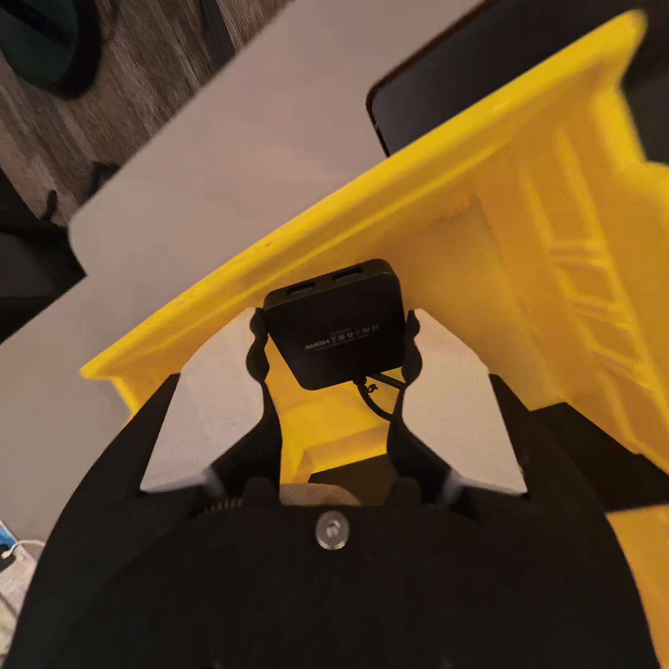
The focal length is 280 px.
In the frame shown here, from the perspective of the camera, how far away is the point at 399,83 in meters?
0.157

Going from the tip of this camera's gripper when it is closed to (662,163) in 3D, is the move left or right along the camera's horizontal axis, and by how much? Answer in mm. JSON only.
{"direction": "right", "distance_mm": 159}

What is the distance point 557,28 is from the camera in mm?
134

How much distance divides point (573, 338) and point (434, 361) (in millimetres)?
84

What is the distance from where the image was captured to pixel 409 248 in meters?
0.174

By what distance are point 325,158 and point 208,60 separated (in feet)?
3.525

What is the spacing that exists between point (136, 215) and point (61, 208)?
1.398 meters

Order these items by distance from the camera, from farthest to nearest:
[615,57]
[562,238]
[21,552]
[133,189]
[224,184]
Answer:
[21,552] → [133,189] → [224,184] → [562,238] → [615,57]

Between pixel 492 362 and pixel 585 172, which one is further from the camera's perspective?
pixel 492 362

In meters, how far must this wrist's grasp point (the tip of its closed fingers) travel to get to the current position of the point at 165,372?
0.106

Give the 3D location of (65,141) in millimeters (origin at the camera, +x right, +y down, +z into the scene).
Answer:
(-1026, -738, 1072)

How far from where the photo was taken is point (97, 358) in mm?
125

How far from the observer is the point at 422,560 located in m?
0.045

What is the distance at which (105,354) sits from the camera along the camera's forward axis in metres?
0.123

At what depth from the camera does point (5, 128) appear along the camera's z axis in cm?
113.0

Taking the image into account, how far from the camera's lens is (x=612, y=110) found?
68mm

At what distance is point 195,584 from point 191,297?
0.086 metres

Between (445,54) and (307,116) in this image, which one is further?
(307,116)

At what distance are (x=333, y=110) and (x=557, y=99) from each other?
0.445 ft

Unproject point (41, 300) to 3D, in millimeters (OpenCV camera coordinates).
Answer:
(-645, -74, 618)

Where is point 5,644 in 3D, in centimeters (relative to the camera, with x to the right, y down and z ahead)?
(-75.3, 70.8, 64.2)

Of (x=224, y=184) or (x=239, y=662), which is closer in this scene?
(x=239, y=662)

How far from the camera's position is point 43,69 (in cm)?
93.5

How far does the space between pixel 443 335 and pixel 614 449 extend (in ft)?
0.336

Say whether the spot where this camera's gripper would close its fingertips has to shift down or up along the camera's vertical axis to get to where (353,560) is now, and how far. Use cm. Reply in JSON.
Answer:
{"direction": "down", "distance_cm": 4.7}

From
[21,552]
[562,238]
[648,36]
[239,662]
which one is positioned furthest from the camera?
[21,552]

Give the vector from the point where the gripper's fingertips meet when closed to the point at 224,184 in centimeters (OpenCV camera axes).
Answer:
(-7.8, -9.6, 5.6)
